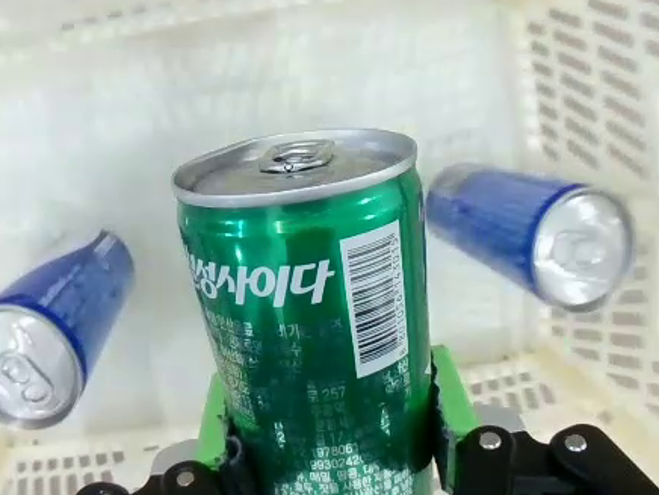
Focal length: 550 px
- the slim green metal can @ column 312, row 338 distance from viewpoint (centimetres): 10
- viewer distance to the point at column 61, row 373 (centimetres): 18
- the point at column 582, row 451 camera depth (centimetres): 10
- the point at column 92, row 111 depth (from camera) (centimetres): 28
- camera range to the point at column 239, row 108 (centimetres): 29
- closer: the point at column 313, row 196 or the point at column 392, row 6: point at column 313, row 196
